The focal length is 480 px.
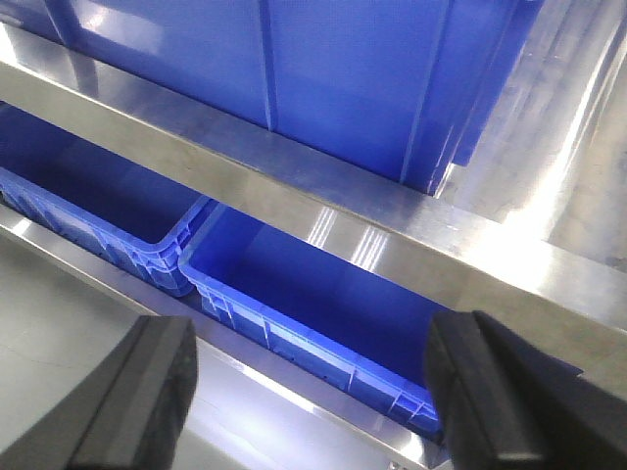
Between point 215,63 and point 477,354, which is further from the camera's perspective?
point 215,63

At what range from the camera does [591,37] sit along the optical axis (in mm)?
455

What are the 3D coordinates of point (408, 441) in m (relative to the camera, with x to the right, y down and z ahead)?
(0.132, 0.306, 0.670)

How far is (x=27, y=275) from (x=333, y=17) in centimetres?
129.1

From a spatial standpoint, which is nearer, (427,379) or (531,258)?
(427,379)

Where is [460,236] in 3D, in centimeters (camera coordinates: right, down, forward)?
(8.9, 1.1, 29.1)

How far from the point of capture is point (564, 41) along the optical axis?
453 millimetres

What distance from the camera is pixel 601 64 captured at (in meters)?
0.432

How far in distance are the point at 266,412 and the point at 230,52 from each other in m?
0.915

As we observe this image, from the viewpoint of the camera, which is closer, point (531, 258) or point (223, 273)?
point (531, 258)

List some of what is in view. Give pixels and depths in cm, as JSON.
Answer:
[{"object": "steel rail", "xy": [294, 196], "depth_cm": 31.8}]

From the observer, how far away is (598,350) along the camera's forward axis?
0.275 metres

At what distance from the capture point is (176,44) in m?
0.337

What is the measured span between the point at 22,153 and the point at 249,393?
674 mm

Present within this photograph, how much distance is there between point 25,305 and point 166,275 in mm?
690

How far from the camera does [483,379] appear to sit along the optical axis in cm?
9.3

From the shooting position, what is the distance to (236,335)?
2.512ft

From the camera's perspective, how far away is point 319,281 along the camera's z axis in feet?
2.669
